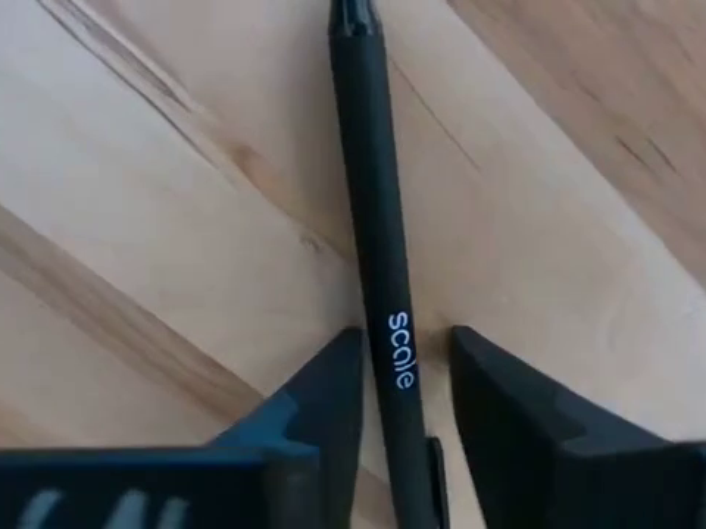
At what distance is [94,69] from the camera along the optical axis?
81 mm

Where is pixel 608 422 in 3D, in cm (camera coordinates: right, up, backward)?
(3.5, -2.1, -6.3)

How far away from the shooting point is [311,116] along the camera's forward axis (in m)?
0.081

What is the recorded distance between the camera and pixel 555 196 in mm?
89

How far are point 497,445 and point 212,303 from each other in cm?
5.9

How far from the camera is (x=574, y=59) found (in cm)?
8.1

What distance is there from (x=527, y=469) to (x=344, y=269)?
0.045 metres

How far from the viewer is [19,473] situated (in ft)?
0.114

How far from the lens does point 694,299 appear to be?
3.83 inches

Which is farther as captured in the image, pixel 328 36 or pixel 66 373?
pixel 66 373

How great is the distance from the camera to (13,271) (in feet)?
0.303

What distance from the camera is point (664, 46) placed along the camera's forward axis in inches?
3.18

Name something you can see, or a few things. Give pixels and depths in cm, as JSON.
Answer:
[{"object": "black pen", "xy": [372, 191], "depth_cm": 7.9}]

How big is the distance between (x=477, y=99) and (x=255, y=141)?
39mm

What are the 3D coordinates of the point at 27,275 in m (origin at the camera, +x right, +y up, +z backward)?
(-0.063, -0.002, -0.093)

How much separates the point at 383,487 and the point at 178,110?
3.55 inches
